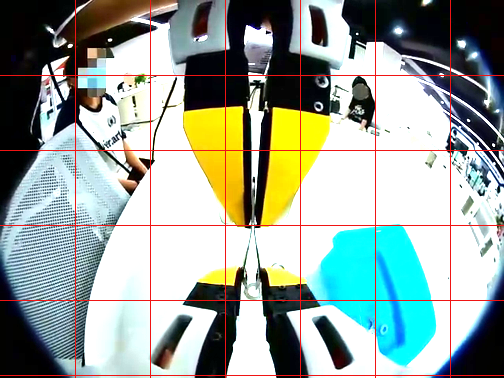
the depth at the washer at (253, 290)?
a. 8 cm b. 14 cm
b.
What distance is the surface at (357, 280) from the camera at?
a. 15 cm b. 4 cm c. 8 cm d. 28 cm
a.
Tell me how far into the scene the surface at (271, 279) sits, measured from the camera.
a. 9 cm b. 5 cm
a.
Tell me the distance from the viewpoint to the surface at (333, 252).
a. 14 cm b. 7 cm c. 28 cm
a.
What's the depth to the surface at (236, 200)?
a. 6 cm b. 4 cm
a.
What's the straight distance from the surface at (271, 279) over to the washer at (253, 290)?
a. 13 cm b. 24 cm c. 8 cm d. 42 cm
c.
